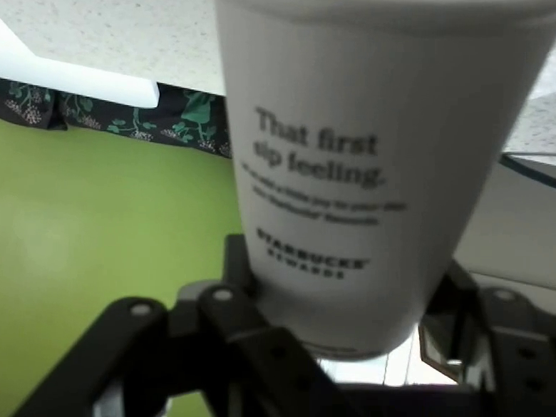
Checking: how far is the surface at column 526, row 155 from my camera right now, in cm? 44.2 centimeters
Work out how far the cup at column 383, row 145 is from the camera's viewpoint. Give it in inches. 3.5 inches
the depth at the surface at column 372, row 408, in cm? 9.0 centimeters
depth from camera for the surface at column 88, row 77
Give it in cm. 127.3 centimeters
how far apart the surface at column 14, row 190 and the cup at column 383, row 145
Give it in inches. 89.8 inches
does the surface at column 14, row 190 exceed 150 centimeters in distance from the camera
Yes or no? yes
